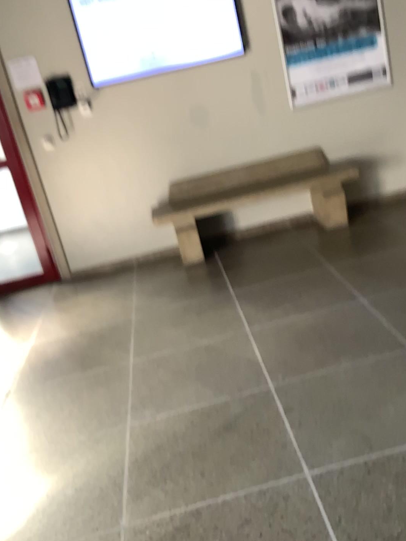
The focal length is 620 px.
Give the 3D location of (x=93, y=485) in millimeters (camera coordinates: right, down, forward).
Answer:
(-433, 854, 2482)

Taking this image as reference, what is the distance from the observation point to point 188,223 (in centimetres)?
494

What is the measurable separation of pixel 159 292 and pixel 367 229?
5.46ft

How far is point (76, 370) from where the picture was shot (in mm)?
3541

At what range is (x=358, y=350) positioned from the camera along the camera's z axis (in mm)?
2975

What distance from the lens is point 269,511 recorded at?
2.10 m

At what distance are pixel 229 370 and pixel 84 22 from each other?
10.1ft

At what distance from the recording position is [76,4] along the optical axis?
15.5ft

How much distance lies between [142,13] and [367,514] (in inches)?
160

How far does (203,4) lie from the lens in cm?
485

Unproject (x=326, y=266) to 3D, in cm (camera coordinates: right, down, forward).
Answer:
(84, -2, 416)

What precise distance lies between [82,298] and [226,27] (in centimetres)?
243

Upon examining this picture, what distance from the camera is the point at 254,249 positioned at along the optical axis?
4893 millimetres

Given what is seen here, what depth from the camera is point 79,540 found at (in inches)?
87.0

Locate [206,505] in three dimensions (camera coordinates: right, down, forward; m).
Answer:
(0.01, 0.84, 2.21)

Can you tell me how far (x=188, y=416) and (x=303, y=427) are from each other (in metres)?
0.56

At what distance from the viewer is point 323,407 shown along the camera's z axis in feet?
8.48

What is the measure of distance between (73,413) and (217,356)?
78 cm
